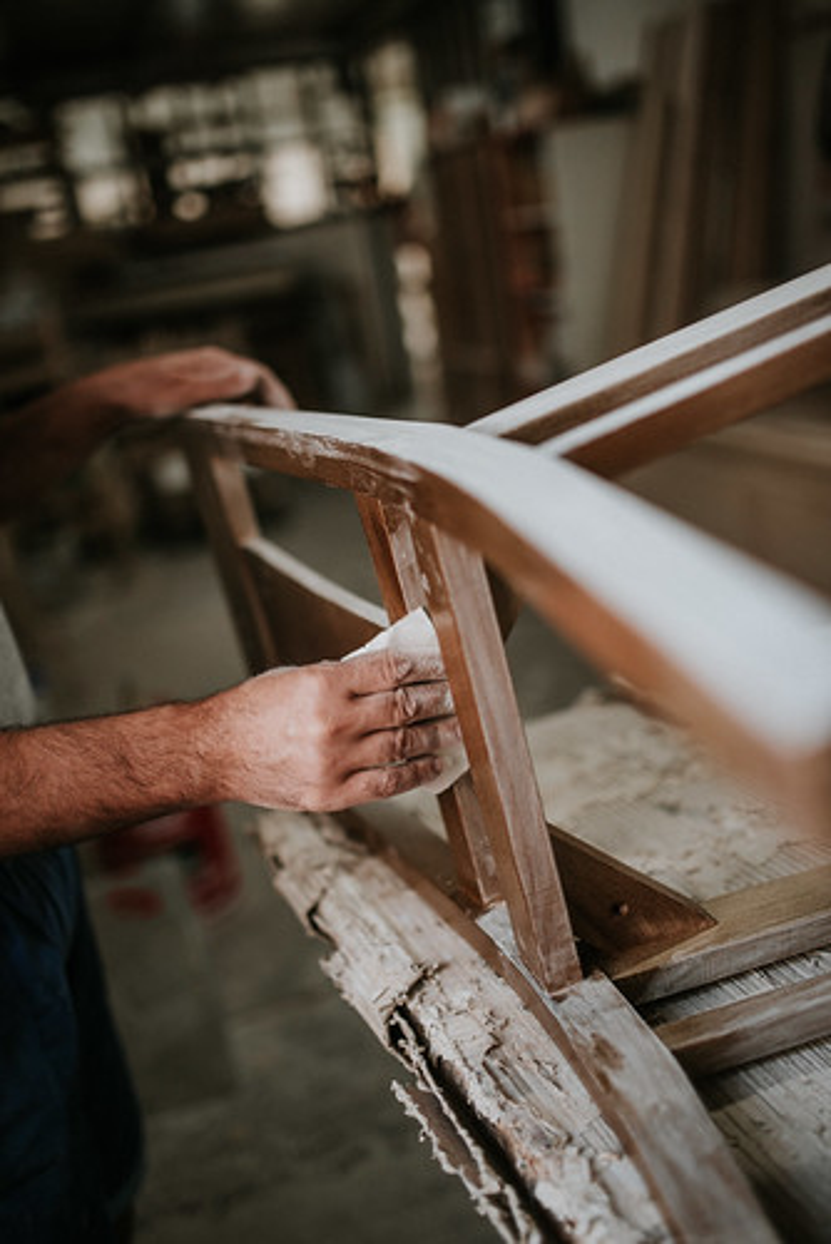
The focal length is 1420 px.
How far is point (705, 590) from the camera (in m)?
0.534
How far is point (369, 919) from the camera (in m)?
0.955
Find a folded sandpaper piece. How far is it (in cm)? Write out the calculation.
Pixel: (419, 645)
Edge pixels: (399, 620), (451, 784)
Size in pixels = √((451 - 399)² + (784 - 620)²) = 172 px
Actual size ≈ 9.5 cm
Distance from the camera = focal length × actual size / size in pixels = 1420 × 9.5 / 172 = 78.4 cm
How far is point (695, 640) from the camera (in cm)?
51.4
